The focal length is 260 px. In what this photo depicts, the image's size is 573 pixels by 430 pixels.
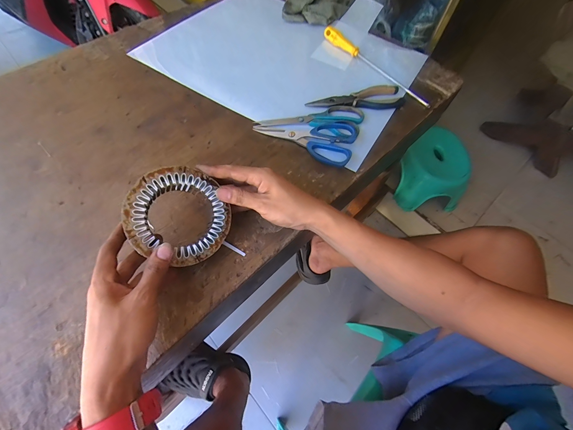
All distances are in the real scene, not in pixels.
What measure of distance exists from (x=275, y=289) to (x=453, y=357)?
25.60 inches

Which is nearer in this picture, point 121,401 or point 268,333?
point 121,401

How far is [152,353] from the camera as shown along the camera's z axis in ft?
0.992

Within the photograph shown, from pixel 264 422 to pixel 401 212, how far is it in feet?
2.998

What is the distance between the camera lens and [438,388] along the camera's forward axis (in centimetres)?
40.0

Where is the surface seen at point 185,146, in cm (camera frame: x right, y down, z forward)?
(-17.7, -11.9, 44.9)

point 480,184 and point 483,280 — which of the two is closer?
point 483,280

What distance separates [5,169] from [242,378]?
0.630 m

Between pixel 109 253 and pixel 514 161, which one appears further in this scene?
pixel 514 161

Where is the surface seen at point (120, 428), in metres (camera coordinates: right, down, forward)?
(-0.132, 0.170, 0.204)

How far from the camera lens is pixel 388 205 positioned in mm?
1126

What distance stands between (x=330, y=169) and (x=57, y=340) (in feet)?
1.431

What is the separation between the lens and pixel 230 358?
2.198 ft

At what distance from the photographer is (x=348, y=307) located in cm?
99.3

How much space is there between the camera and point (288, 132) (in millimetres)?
459

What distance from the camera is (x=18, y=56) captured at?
5.396 feet

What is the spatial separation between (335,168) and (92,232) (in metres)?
0.384

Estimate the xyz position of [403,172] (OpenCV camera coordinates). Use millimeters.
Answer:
(433, -158, 947)

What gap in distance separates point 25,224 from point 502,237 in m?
0.802

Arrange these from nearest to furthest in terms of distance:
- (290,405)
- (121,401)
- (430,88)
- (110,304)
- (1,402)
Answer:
(121,401) → (110,304) → (1,402) → (430,88) → (290,405)

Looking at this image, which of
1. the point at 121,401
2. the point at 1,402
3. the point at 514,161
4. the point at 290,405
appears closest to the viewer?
the point at 121,401

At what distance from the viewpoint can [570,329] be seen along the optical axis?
0.786 feet

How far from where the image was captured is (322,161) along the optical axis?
44.4 centimetres
